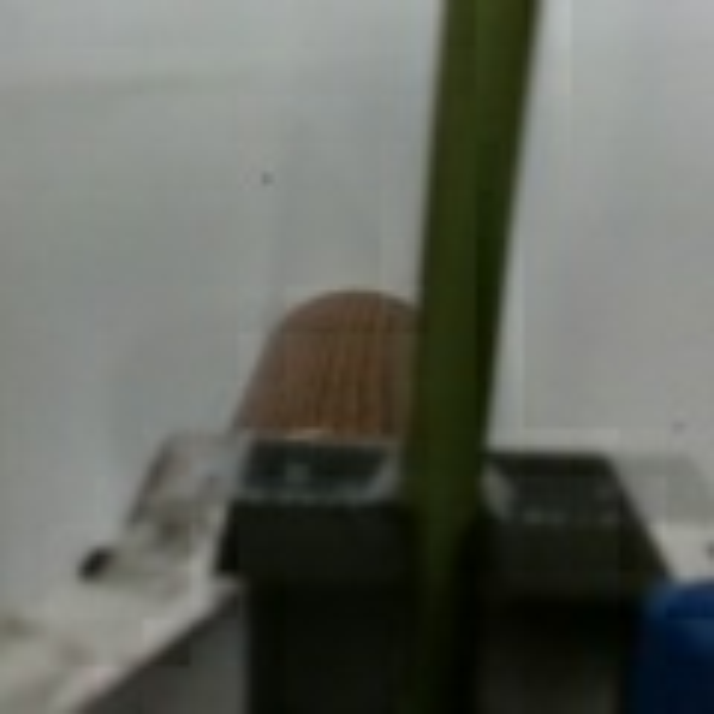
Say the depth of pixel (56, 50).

Approx. 0.363 m.

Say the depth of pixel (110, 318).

Approx. 0.398 m.

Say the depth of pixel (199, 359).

Approx. 0.403 m.

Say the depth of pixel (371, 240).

Approx. 0.383 m.

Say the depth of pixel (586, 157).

Approx. 0.368 m.

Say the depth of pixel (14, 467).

Approx. 0.425 m.

